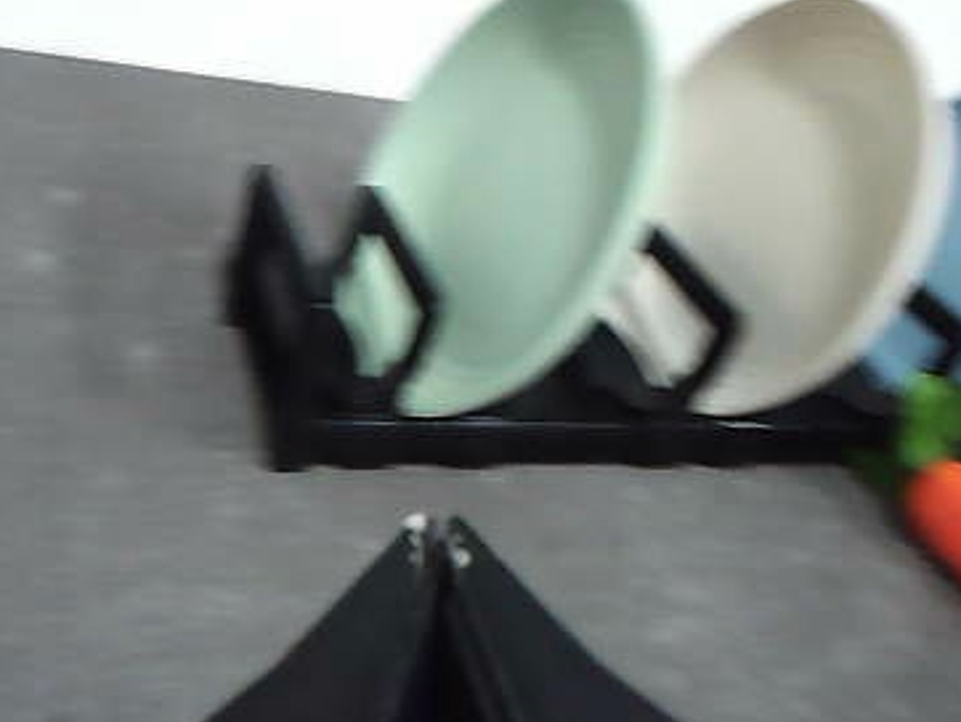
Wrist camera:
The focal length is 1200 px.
- how far to the green plate @ (516, 189) from the fingertips
Roughly is fine.
- Approximately 43 centimetres.
